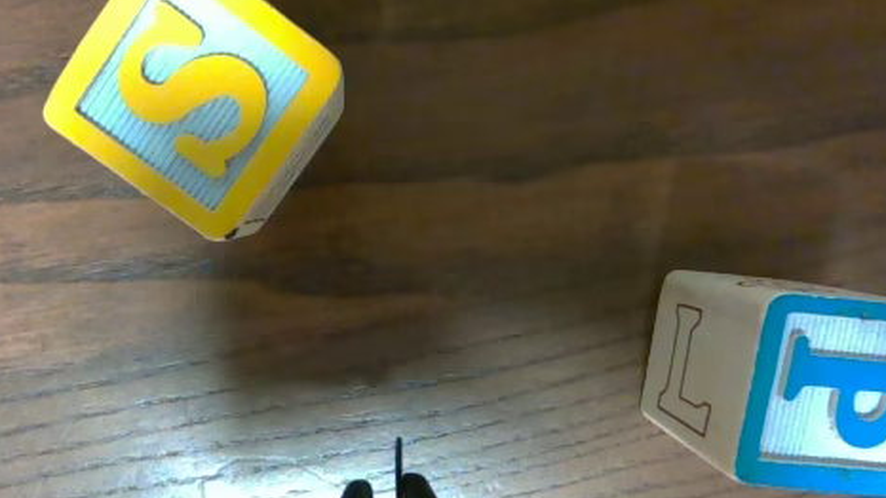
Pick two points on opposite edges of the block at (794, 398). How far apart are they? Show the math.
Real size ≈ 3.0 cm
Edges: (779, 487), (814, 286)
Apparent size = √((814 - 779)² + (487 - 286)²) = 204 px
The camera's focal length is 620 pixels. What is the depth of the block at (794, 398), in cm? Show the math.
Distance from the camera = focal length × real size / apparent size = 620 × 3.0 / 204 = 9.1 cm
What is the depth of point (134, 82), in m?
0.082
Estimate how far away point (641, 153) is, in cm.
11.6
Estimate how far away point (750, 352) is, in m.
0.090
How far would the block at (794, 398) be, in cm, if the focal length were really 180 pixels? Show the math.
Distance from the camera = focal length × real size / apparent size = 180 × 3.0 / 204 = 2.6 cm
